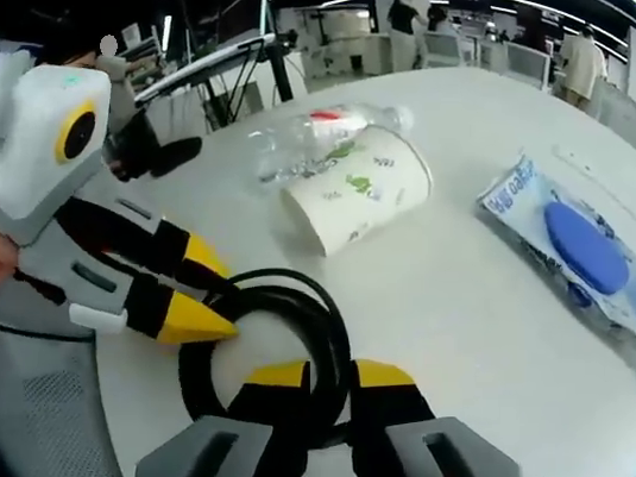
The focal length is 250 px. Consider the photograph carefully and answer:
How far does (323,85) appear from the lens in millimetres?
3298

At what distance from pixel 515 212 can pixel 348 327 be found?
0.16m

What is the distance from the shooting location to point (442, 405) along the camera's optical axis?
9.4 cm

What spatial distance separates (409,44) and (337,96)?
309.9 centimetres

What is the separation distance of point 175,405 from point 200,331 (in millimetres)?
62

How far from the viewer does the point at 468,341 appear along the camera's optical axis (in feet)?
0.37

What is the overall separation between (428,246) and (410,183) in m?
0.05

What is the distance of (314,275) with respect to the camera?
16.4 centimetres

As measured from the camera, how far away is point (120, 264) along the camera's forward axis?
0.326 feet

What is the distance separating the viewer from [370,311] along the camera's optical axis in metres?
0.14

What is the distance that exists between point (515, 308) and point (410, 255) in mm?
81

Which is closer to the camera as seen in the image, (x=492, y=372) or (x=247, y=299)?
(x=492, y=372)

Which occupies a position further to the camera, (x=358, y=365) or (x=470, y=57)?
(x=470, y=57)

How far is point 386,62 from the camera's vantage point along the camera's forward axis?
10.221ft

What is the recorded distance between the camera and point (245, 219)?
21.8 centimetres

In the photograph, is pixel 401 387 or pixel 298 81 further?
pixel 298 81

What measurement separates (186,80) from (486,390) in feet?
1.69

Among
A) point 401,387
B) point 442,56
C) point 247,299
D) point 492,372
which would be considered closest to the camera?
point 401,387

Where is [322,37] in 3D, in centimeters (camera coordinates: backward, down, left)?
(-359.0, -376.0, -6.1)

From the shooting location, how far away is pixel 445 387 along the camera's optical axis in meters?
0.10

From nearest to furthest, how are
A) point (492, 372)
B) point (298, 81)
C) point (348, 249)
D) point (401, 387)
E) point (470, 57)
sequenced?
point (401, 387) → point (492, 372) → point (348, 249) → point (298, 81) → point (470, 57)

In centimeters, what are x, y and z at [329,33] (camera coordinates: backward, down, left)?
(-352.4, -380.7, -19.0)

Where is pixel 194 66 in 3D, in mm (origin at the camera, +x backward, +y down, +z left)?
(-299, -280, 201)
